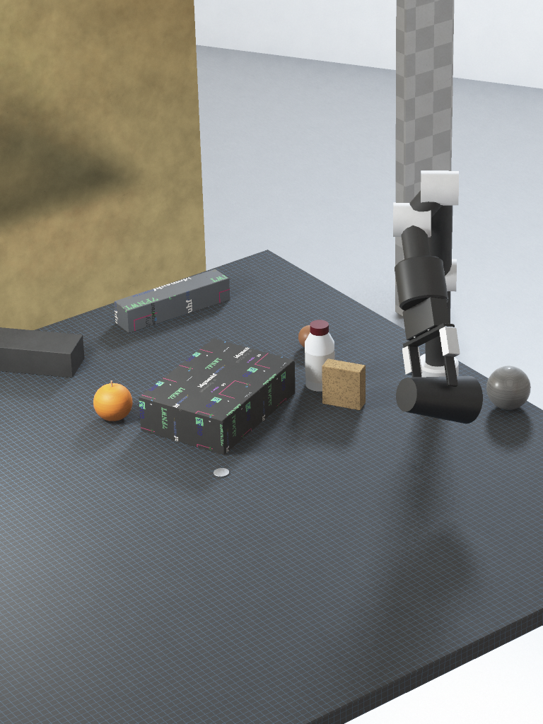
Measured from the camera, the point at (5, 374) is 3.50 metres away.
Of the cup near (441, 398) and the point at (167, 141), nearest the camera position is the cup near (441, 398).
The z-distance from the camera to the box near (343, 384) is 3.35 metres.
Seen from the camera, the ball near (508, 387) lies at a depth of 3.31 metres.
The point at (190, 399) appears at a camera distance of 3.29 metres.
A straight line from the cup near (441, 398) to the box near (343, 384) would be 0.30 metres long.
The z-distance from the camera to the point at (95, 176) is 3.86 metres.
